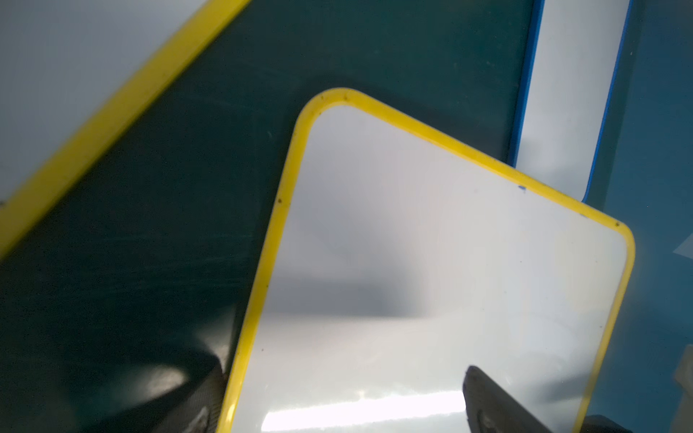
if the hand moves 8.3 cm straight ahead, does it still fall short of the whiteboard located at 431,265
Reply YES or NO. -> NO
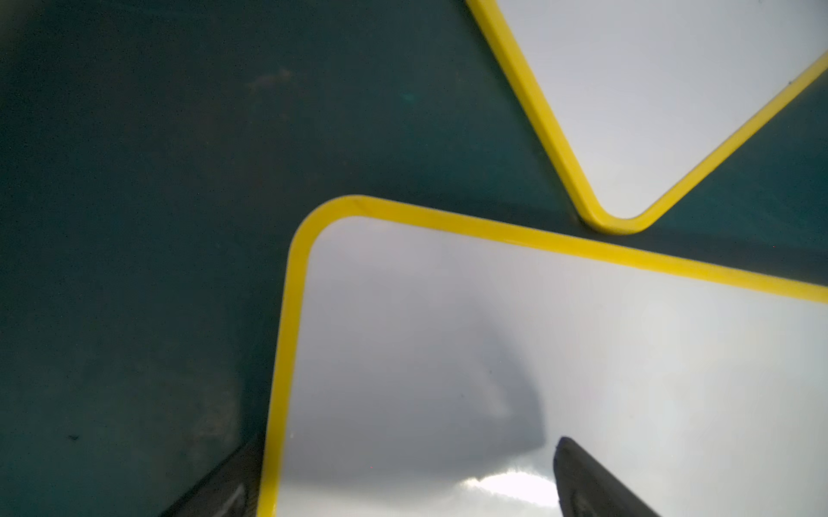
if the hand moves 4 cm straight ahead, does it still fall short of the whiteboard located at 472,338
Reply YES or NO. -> NO
